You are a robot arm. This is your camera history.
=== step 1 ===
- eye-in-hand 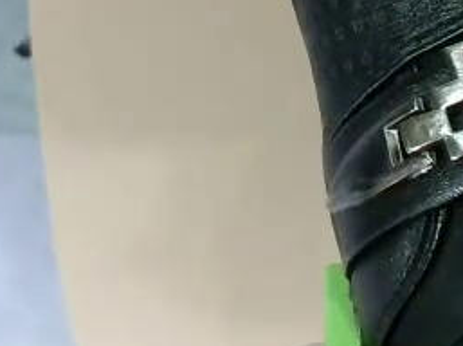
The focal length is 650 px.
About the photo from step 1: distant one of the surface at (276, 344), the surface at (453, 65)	the surface at (276, 344)
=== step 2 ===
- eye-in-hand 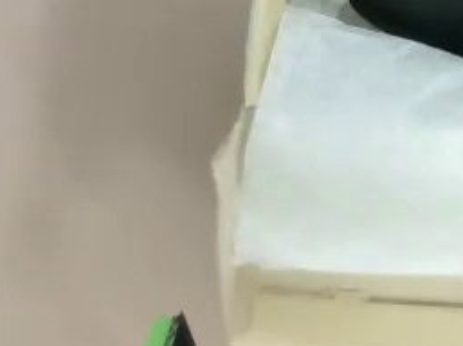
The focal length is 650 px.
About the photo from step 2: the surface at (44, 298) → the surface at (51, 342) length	5 cm
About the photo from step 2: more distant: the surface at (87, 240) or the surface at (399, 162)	the surface at (87, 240)
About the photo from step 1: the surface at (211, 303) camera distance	44 cm
